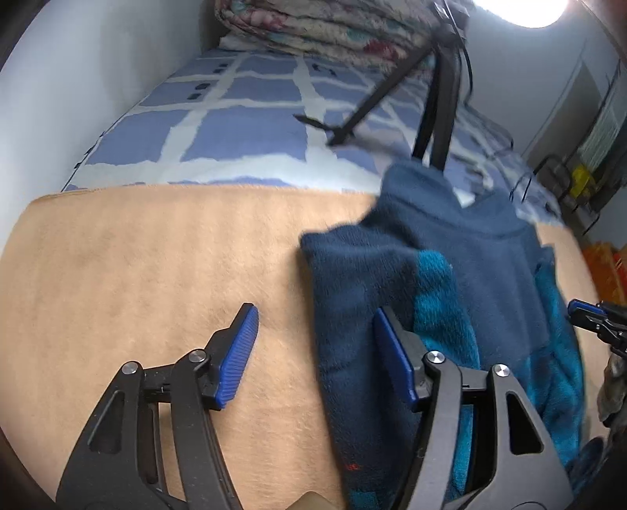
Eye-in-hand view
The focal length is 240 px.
Q: What's the distance from my viewpoint to the spot at (233, 332) (inches)? Round it. Reply in plain English.
A: Looks like 4 inches.
Q: How far away from the viewer does the spot at (153, 309) sit (inches)? Round it. Reply in plain English.
A: I'd say 4 inches.
Q: Along the viewing direction, how far away is the spot at (195, 297) (inches)? Round it. Reply in plain English.
A: The spot at (195, 297) sits about 4 inches away.
Q: Please tell me the depth of the spot at (272, 166) as seen from the camera. Measure in inches. Round it. Reply in plain English.
A: Depth: 7 inches.
Q: Identify whichever of the spot at (287, 258) and the spot at (295, 166) lies farther from the camera. Reply in plain English.
A: The spot at (295, 166), I'd say.
Q: Estimate the distance that separates the spot at (295, 166) and the spot at (287, 258). Measure in inches. Round it. Reply in plain English.
A: Best guess: 4 inches.
Q: Find the depth of the spot at (144, 252). Measure in inches. Round it. Reply in plain English.
A: It's 5 inches away.
